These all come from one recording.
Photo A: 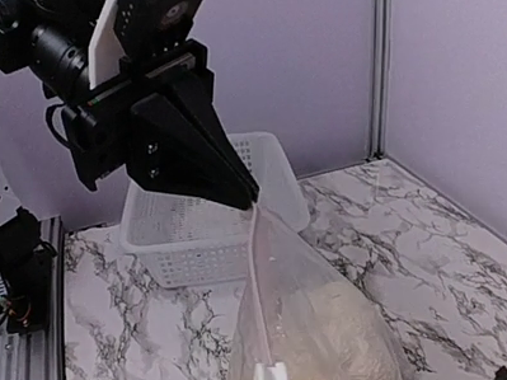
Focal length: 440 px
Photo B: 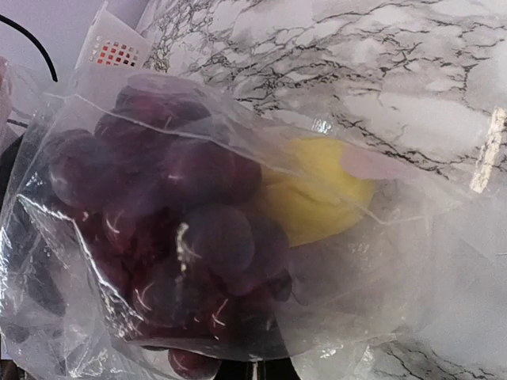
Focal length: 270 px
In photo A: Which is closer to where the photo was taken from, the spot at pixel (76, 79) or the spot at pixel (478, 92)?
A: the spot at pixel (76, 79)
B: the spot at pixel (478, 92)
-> A: the spot at pixel (76, 79)
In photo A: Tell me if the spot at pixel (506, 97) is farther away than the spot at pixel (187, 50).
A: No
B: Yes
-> B: Yes
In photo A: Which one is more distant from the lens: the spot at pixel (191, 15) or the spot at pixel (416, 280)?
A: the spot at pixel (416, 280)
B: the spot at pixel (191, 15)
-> A: the spot at pixel (416, 280)
